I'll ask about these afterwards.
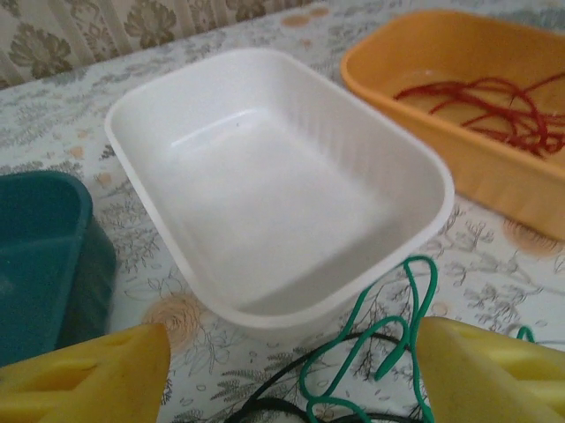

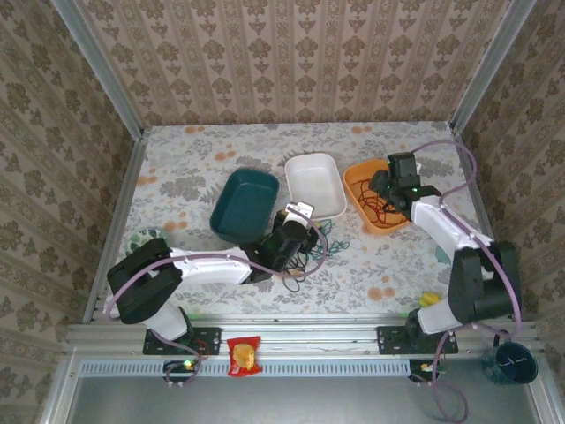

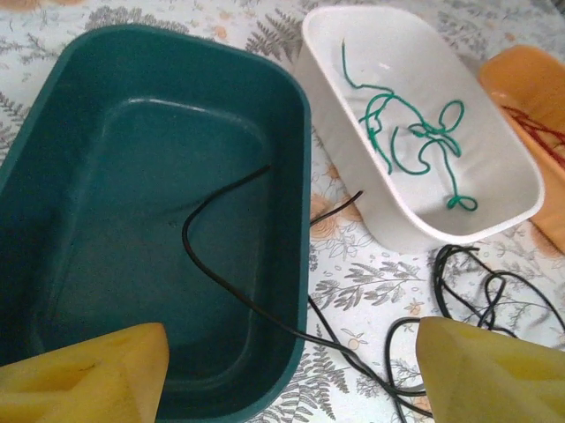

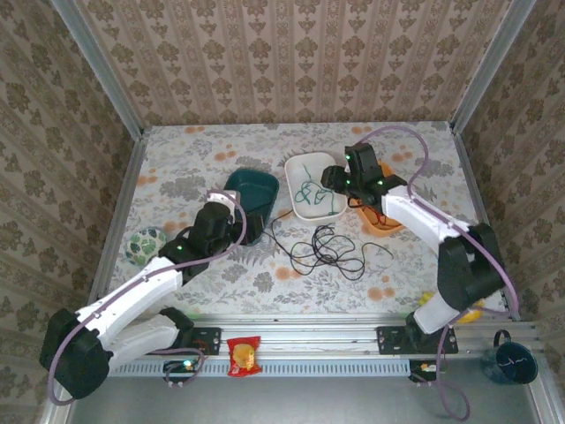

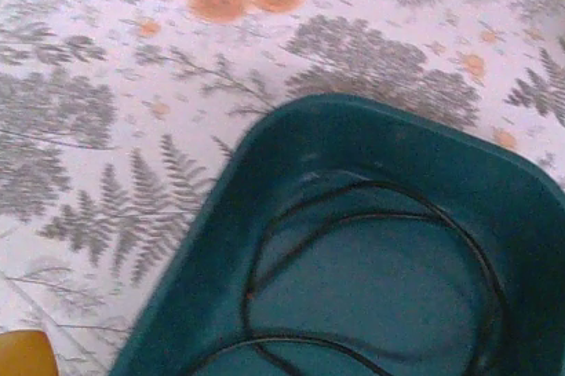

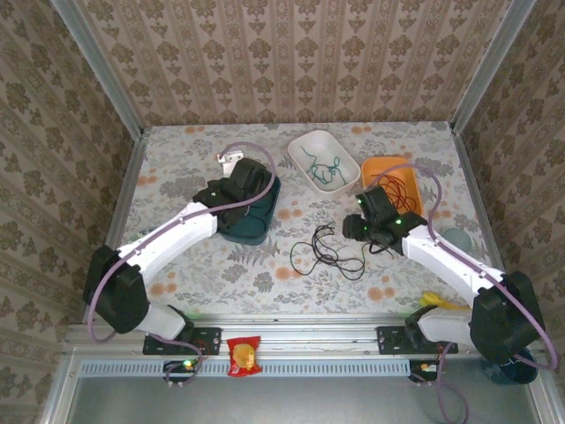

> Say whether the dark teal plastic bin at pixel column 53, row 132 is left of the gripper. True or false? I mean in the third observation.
true
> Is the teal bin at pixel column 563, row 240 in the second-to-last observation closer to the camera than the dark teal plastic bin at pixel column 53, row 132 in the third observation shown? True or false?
false
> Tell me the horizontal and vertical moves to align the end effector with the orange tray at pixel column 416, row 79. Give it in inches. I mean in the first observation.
right by 5.3 in, up by 1.6 in
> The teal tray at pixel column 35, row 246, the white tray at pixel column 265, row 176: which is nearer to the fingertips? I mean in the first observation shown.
the white tray
